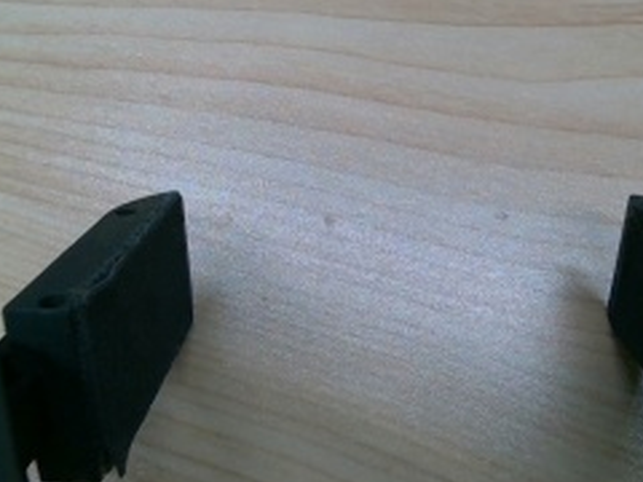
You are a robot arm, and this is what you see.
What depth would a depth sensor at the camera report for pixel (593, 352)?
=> 98 mm.
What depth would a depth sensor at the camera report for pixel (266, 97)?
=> 125 mm.
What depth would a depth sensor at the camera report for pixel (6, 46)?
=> 134 mm.
